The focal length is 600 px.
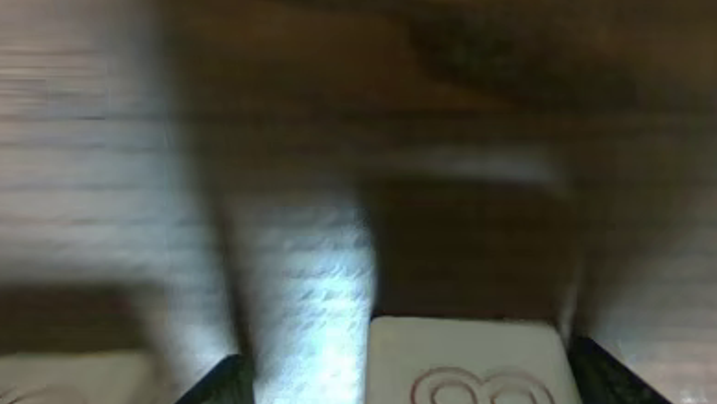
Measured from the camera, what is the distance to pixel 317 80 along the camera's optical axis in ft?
0.247

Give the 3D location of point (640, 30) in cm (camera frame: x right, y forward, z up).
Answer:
(3.4, 7.0, 2.1)

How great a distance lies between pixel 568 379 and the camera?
8.2 cm

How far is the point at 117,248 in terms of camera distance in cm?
9.0

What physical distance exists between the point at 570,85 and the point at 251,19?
0.132ft

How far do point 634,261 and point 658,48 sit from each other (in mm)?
32

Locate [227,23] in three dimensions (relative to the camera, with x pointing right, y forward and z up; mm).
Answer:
(-16, 72, 22)

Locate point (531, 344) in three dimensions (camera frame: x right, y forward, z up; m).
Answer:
(0.026, 0.089, -0.021)

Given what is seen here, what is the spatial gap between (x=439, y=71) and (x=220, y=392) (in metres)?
0.052

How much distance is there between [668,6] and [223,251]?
68 mm

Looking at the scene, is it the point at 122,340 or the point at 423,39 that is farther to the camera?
the point at 122,340

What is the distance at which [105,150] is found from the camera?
8.2cm

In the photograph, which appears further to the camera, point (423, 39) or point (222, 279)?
point (222, 279)

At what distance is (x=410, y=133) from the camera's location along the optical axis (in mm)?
78

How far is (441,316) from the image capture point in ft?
0.308

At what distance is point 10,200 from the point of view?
0.087 metres

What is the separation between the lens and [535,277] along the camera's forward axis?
0.292ft

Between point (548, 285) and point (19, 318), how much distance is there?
0.083 m

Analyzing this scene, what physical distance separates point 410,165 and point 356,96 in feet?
0.039

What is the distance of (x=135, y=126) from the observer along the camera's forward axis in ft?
0.262

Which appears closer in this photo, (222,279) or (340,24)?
(340,24)
